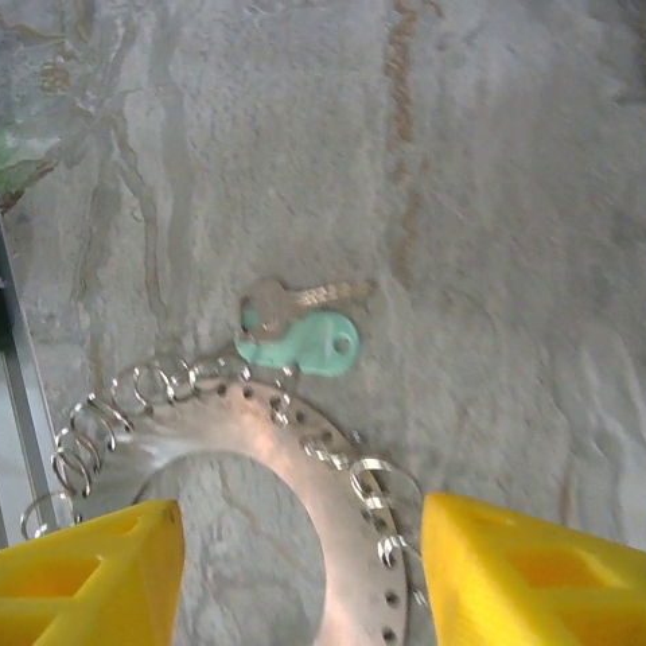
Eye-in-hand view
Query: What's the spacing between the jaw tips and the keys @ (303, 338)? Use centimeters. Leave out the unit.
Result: 10.6
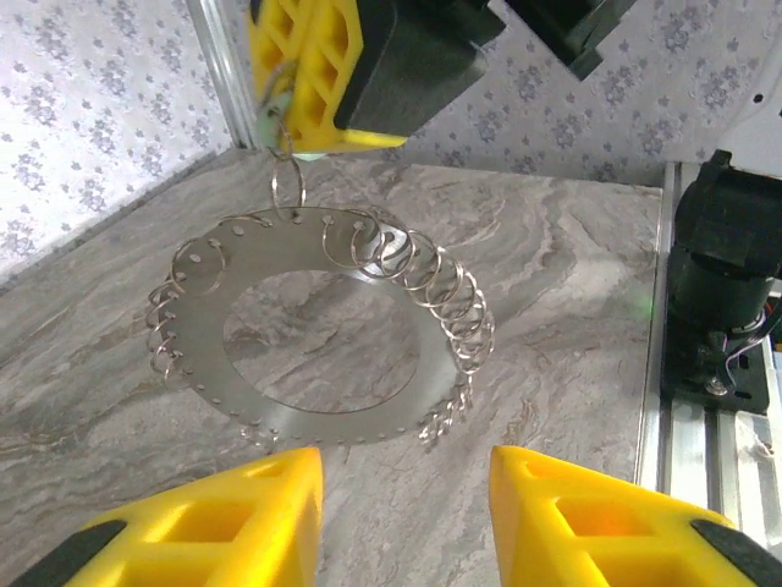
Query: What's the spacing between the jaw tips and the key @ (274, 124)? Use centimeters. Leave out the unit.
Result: 11.4
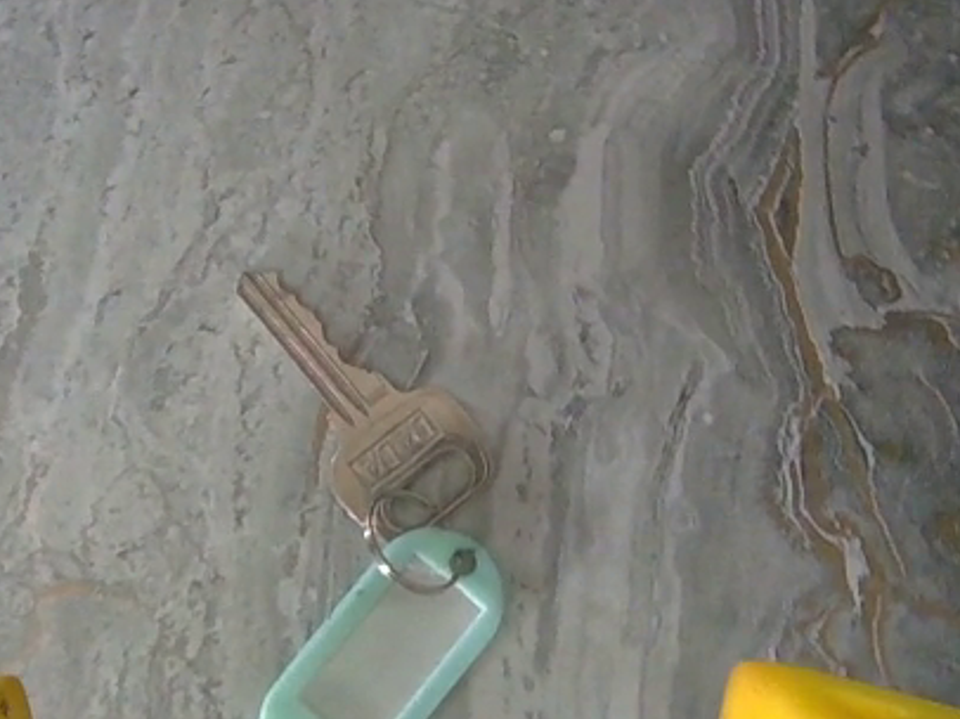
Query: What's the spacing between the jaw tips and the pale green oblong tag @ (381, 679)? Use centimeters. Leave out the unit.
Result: 5.7
